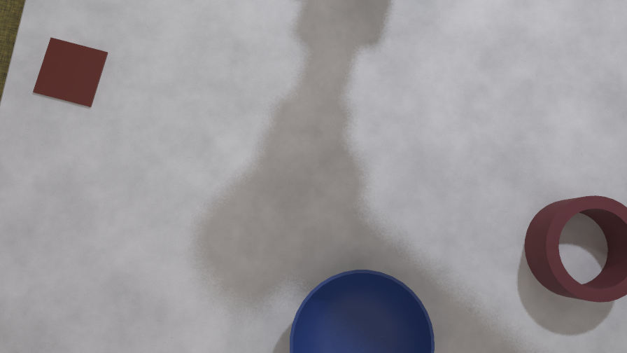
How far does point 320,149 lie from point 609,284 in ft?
1.019

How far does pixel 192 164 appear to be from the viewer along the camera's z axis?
57.5 cm

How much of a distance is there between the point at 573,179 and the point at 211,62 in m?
0.399

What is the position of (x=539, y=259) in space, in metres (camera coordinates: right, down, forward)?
(0.221, 0.081, 0.553)

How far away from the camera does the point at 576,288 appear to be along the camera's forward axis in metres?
0.533

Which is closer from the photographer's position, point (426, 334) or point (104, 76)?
point (426, 334)

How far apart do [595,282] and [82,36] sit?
58.1 cm

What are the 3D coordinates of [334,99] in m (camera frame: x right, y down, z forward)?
(0.022, -0.081, 0.591)

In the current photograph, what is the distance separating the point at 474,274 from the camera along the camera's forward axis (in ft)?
1.894

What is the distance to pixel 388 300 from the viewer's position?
555 mm

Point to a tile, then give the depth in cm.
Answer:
(71, 72), 57.7 cm

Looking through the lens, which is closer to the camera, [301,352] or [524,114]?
[301,352]

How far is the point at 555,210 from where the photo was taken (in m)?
0.551

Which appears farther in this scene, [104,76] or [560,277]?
[104,76]

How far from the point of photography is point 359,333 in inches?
22.05

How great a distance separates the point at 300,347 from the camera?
53.3cm

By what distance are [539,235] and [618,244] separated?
0.088 meters

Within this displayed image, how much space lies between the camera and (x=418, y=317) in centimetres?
53.5
